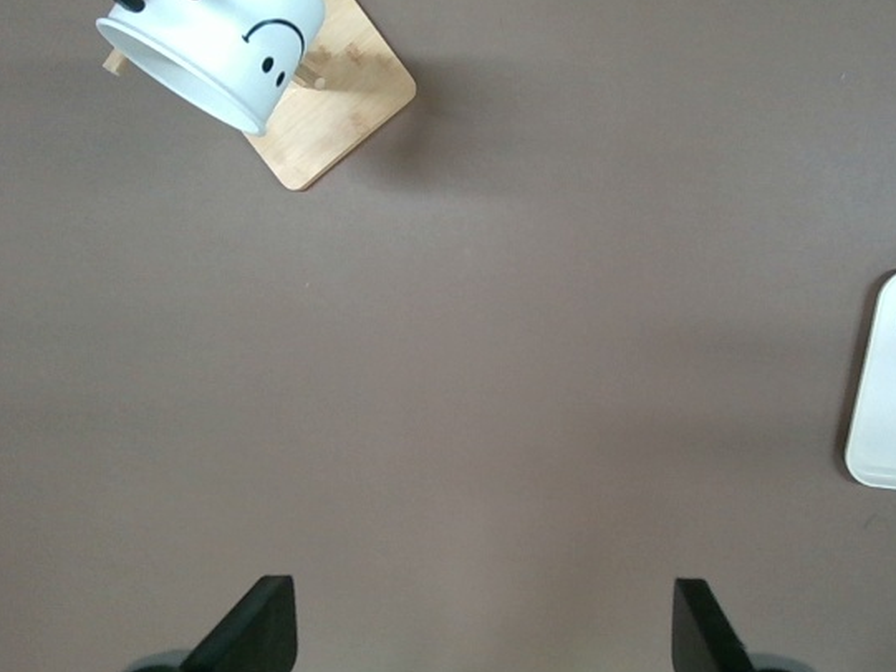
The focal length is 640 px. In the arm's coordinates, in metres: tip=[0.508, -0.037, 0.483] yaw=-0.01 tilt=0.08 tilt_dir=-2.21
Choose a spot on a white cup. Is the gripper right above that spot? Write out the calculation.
White cup: pixel (227, 48)
Spot straight below the gripper: (539, 356)
Error right in the picture ≈ -0.154 m
Error up in the picture ≈ 0.205 m
Picture right, in the arm's axes = (cos(yaw), sin(yaw)) = (cos(-0.01), sin(-0.01)) = (1.000, -0.010)
Picture up, in the arm's axes = (-sin(yaw), cos(yaw)) = (0.010, 1.000)
Move = error right · picture right + error up · picture up = -0.154 · (1.000, -0.010) + 0.205 · (0.010, 1.000) = (-0.152, 0.207) m
Target = tip + move = (0.508, -0.037) + (-0.152, 0.207) = (0.356, 0.170) m
Distance to move = √((-0.152)² + 0.207²) = 0.257 m
Lined up (within 0.02 m)? 0.257 ≥ 0.02, so no
